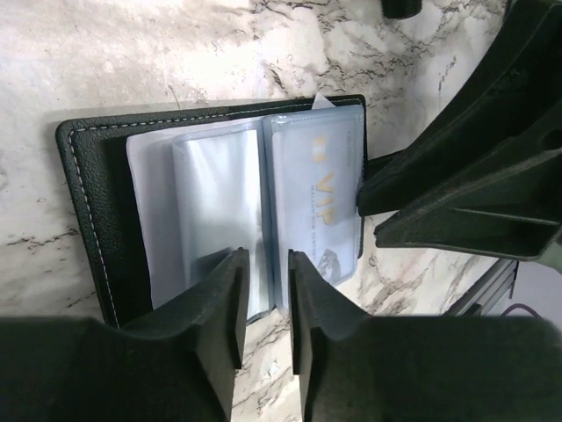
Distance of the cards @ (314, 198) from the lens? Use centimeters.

16.6 cm.

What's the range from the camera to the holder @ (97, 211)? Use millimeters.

109 mm.

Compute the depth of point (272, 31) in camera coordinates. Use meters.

0.148 m.

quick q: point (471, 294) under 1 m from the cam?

Yes.

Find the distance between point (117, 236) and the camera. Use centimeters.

11.5 cm.

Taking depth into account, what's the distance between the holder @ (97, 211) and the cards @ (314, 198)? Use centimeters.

9.4 cm.

